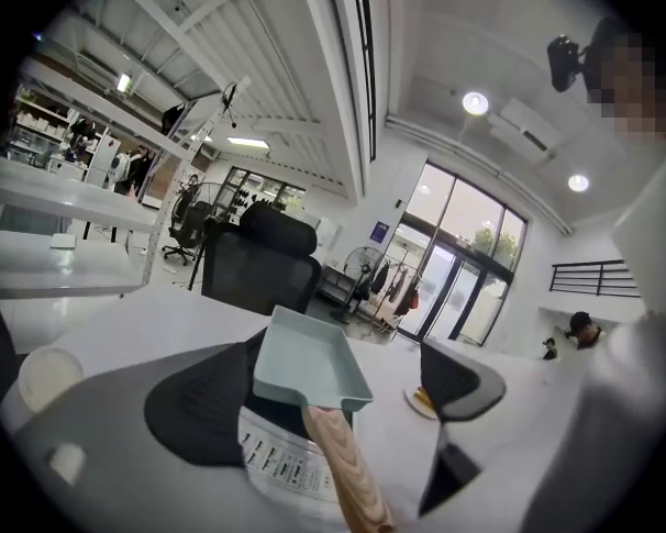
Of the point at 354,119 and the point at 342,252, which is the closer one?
the point at 354,119

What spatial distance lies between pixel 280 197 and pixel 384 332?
423.9cm

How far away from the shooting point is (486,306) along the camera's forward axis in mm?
3258

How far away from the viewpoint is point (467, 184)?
11.086ft

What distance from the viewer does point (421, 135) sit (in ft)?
10.186

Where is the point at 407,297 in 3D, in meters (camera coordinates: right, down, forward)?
(1.669, 0.700, 3.498)

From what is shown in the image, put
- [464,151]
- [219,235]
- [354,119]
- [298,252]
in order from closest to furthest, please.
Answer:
[219,235] → [298,252] → [354,119] → [464,151]

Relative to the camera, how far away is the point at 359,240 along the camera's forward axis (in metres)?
3.649

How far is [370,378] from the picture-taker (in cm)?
44.0

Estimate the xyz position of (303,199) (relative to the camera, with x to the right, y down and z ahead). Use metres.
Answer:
(-0.732, -1.680, 3.917)

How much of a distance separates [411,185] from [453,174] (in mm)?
1408

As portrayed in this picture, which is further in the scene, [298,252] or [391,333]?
[391,333]

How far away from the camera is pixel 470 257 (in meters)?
3.365

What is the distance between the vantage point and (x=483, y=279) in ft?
10.820

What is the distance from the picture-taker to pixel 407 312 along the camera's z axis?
3317 millimetres

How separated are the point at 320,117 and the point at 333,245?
2.448m

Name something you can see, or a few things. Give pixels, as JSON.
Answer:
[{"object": "handle", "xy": [343, 468]}, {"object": "pan", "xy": [304, 365]}]

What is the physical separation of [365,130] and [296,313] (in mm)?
2493
